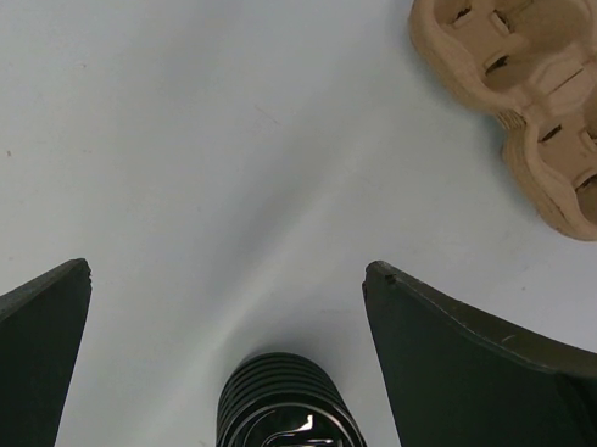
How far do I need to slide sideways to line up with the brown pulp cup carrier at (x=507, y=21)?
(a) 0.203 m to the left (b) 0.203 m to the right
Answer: b
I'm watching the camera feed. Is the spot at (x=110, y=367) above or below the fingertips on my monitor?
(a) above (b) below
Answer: b
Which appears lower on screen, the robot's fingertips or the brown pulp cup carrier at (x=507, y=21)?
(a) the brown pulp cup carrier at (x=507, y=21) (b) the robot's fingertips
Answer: b
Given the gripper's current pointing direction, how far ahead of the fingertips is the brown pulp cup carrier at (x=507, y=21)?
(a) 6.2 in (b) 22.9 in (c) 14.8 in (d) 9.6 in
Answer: d
